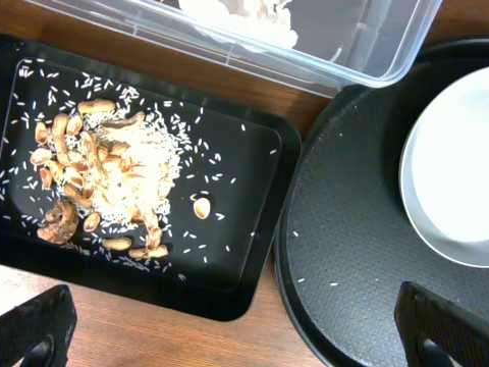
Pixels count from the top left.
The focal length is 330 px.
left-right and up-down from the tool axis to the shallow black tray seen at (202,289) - 36 millimetres to the left and 168 millimetres down
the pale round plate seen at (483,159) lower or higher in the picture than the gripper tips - higher
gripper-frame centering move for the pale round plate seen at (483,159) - 237 millimetres to the right and 46 millimetres down
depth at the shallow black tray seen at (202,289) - 331 millimetres
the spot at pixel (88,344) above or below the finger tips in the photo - below
